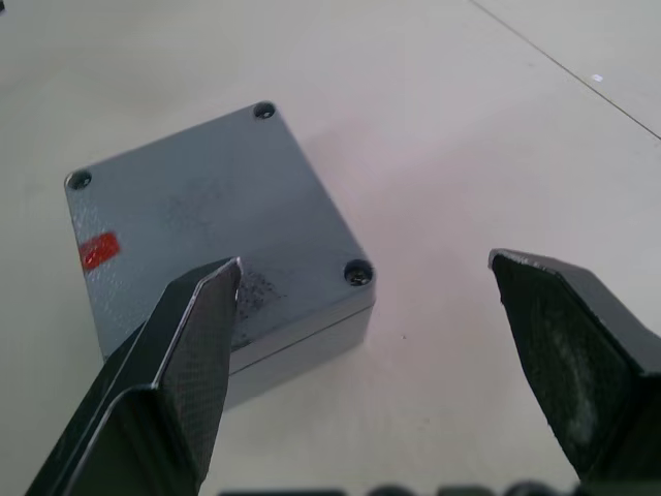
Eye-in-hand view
What distance is the spot at (x=579, y=93) from the camera at (metres)? Leave out the unit. -> 0.192
Estimate the distance that separates the spot at (x=579, y=93) and the lid seen at (x=207, y=203). I need it in metres. Leave out the unit. -> 0.185
Tell me the distance from the viewpoint to the lid seen at (x=207, y=203). I need it in metres. Leave out the unit. -> 0.108
